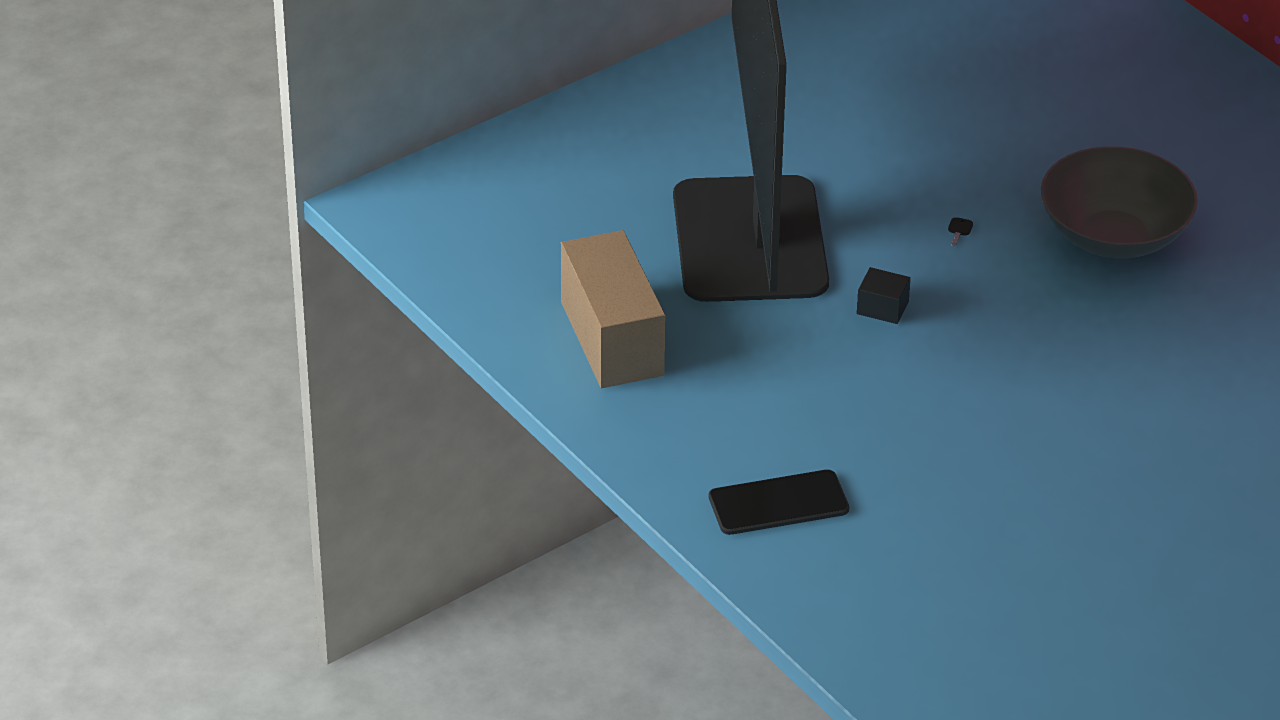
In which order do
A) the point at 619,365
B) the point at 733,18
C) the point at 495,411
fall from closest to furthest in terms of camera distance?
the point at 619,365
the point at 733,18
the point at 495,411

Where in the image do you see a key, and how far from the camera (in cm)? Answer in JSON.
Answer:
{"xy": [959, 228], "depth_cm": 443.6}

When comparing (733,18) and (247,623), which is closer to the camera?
(733,18)

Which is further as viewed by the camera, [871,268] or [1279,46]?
[1279,46]

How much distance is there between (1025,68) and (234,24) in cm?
179.4

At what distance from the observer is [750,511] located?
13.333 feet

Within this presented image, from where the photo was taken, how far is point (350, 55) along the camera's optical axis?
4.381 meters

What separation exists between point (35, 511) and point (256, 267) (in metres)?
0.591

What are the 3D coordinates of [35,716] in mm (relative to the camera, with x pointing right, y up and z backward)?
(-792, -467, -4913)

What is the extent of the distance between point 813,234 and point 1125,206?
0.379 meters

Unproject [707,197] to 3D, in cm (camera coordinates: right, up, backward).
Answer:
(8.0, 19.4, -446.4)

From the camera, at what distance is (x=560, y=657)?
5001 millimetres

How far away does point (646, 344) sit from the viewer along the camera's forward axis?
13.778 ft

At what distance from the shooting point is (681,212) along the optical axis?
4443mm

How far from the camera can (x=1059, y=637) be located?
154.98 inches

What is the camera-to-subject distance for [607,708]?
194.17 inches

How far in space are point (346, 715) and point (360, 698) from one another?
0.035 meters

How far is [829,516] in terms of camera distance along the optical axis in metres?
4.065

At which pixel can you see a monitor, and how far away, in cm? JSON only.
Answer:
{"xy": [744, 208], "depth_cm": 445.0}
